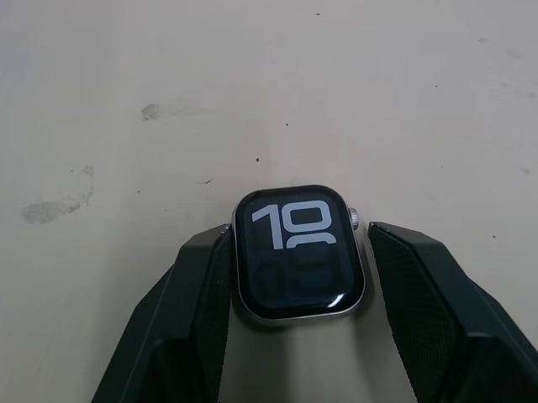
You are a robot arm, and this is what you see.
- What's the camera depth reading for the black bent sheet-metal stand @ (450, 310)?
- ~2.4 inches
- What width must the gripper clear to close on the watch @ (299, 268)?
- ~1.4 inches
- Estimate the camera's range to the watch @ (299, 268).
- ~3.5 inches
